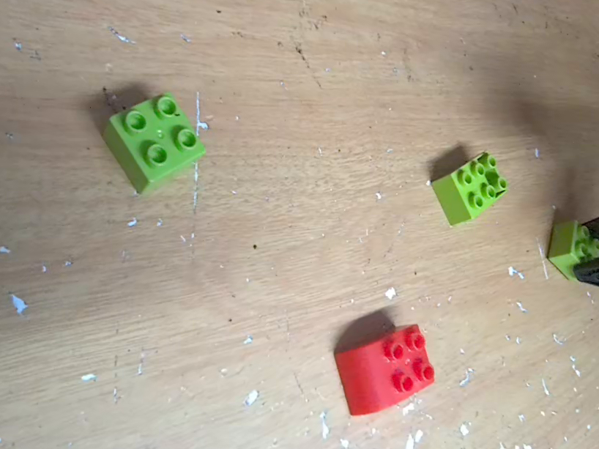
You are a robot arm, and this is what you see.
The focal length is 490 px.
Teleop here, how wide is the lime green lego brick @ (149, 137) so I can set the jaws? No need to be exact.
Answer: 4 cm
Figure out the length of the red plastic brick @ (383, 371). No need to be exact.
Answer: 5 cm
The red plastic brick @ (383, 371) is how far from the camera? No need to be exact.
Answer: 26 cm
Where along the depth axis is the lime green lego brick @ (149, 137), counting from the camera? No need to be exact.
Answer: 22 cm
